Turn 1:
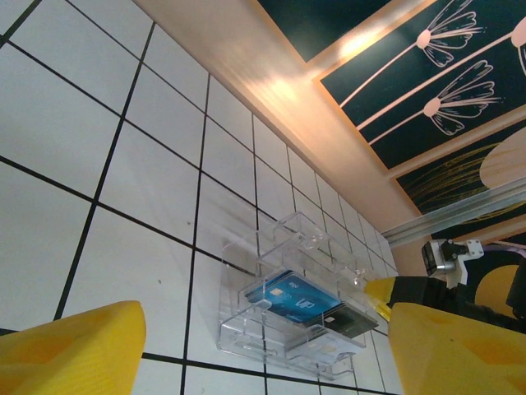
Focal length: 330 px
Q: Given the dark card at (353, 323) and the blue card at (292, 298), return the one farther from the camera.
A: The dark card
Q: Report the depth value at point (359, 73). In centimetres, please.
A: 55.1 cm
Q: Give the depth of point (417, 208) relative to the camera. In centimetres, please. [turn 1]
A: 87.9 cm
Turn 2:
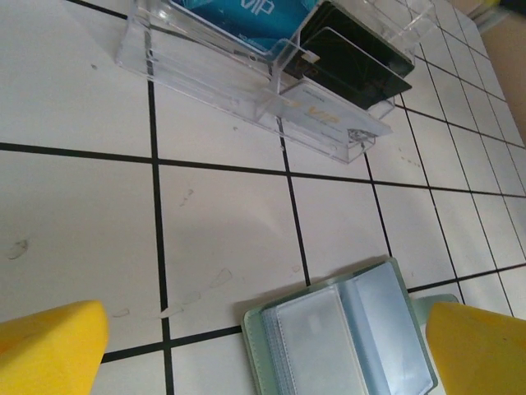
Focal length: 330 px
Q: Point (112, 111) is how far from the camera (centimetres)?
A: 18.4 cm
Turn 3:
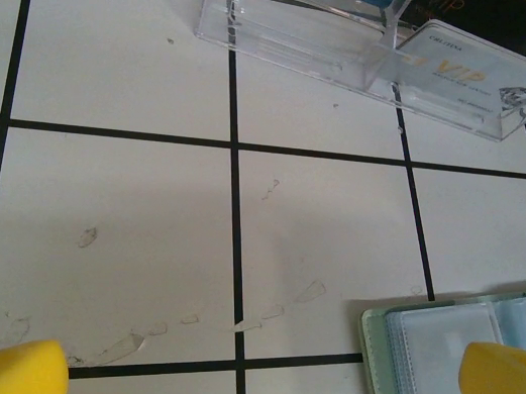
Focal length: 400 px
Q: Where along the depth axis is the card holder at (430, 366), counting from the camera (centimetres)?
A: 17.2 cm
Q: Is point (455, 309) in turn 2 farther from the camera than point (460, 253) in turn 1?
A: No
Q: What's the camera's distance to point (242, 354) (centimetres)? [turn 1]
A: 30.0 cm
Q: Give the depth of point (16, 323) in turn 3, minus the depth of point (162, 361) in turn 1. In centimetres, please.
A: -9.4 cm
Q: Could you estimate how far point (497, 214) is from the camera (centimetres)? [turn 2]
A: 43.7 cm
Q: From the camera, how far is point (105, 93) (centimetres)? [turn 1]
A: 30.3 cm
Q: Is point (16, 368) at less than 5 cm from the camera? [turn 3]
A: No
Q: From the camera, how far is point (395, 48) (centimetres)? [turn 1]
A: 51.9 cm
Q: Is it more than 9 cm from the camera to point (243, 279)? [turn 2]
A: Yes
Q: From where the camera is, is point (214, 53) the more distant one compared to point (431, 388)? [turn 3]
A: Yes
